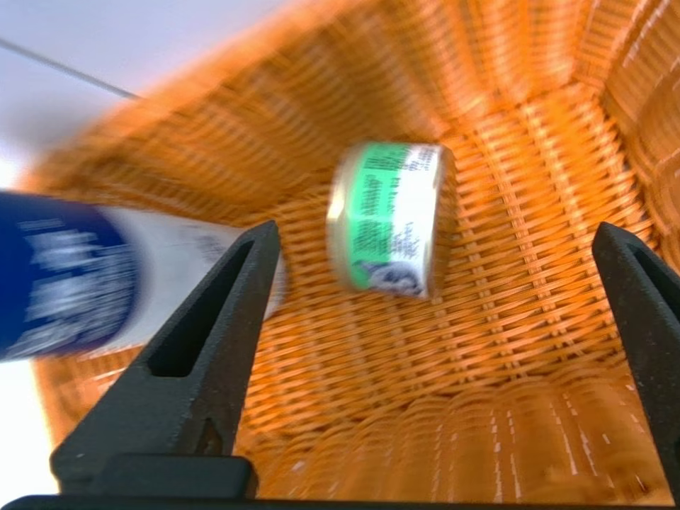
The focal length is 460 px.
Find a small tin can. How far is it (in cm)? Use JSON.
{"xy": [392, 206], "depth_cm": 17.2}
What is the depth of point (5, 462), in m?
0.320
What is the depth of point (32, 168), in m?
0.216
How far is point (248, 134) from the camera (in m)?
0.209
